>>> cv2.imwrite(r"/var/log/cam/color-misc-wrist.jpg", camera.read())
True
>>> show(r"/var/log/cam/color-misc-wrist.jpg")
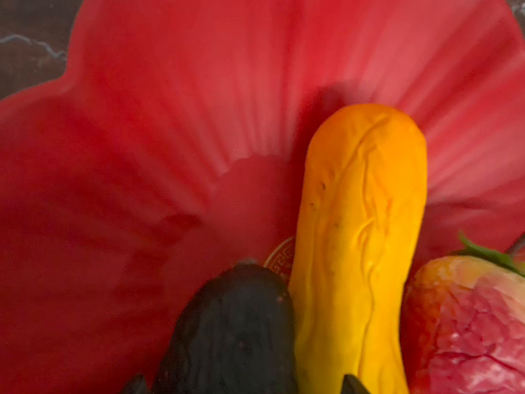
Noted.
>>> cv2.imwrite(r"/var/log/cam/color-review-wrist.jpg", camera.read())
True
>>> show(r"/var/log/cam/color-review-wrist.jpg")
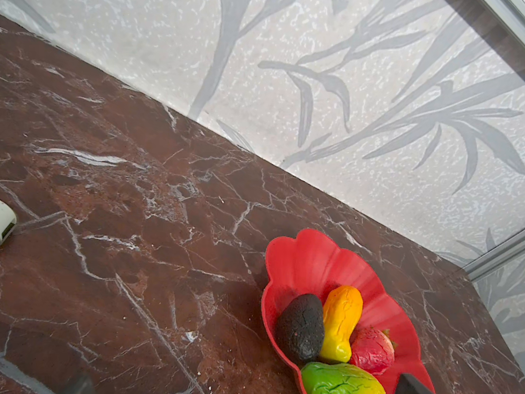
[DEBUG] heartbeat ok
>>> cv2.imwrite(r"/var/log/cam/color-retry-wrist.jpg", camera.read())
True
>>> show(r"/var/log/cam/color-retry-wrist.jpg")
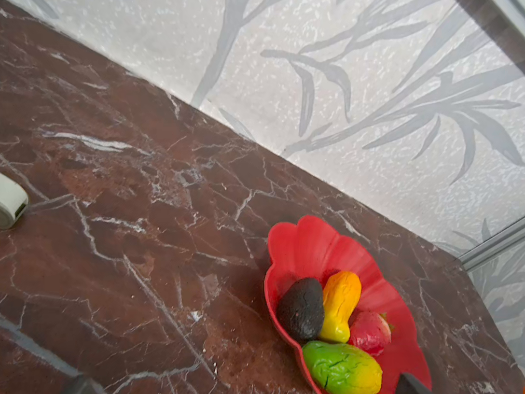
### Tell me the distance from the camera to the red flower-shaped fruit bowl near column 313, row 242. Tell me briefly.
About 46.9 centimeters.

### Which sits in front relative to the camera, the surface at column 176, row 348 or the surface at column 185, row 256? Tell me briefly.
That's the surface at column 176, row 348.

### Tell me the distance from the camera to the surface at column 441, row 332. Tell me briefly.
59.8 centimeters.

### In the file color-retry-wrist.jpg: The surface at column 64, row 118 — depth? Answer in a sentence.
The camera is 37.9 centimeters from the surface at column 64, row 118.

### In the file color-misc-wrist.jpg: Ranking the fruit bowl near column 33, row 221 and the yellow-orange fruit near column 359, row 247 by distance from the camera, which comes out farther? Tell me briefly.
That would be the yellow-orange fruit.

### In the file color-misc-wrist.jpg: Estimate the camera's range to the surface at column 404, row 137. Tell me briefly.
Estimated at 11.9 centimeters.

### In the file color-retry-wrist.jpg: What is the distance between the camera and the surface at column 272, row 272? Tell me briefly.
About 36.1 centimeters from the camera.

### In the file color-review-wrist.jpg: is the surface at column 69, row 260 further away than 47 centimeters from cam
No

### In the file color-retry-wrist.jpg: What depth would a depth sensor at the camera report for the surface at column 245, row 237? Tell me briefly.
It's 44.0 centimeters away.

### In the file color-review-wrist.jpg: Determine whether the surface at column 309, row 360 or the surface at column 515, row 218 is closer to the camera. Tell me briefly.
Closer: the surface at column 309, row 360

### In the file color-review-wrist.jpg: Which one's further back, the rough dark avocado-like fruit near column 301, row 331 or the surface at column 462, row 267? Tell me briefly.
That would be the surface at column 462, row 267.

